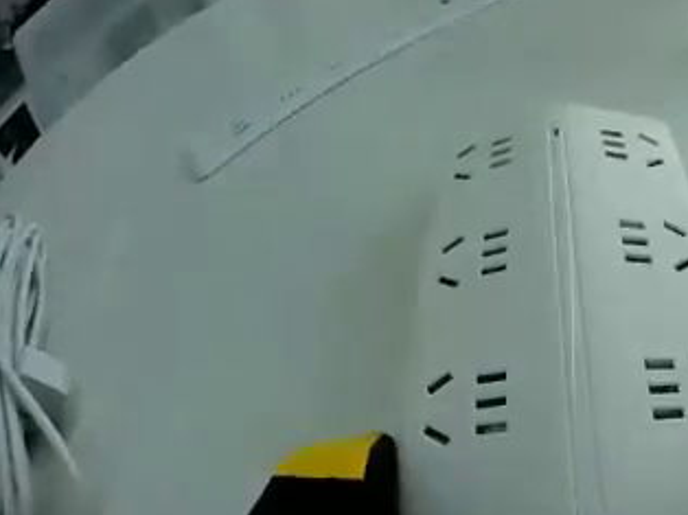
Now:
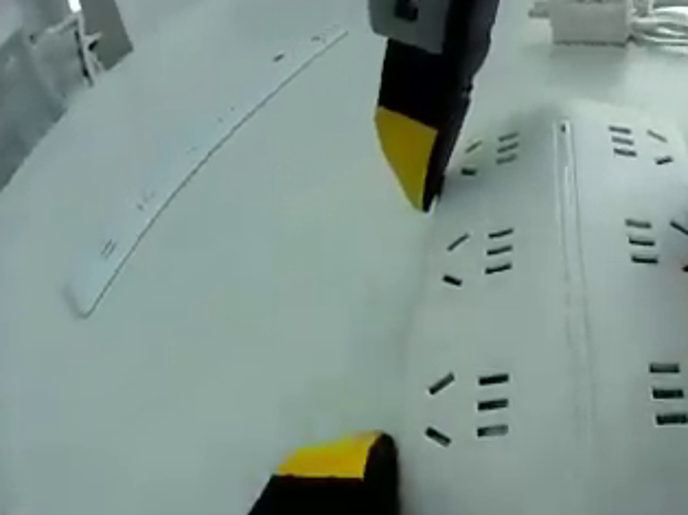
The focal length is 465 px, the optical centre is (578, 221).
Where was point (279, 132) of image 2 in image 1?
[435, 67]
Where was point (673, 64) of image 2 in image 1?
out of view
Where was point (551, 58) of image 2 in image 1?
out of view
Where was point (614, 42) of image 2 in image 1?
out of view
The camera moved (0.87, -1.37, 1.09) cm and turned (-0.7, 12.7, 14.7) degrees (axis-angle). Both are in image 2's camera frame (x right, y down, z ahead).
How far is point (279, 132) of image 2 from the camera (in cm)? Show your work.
In image 1: (435, 67)
Lens distortion: too large to triangulate
Depth ≈ 22.8 cm
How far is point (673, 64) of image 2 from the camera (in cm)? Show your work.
In image 1: out of view, so can't triangulate
Depth ≈ 25.7 cm
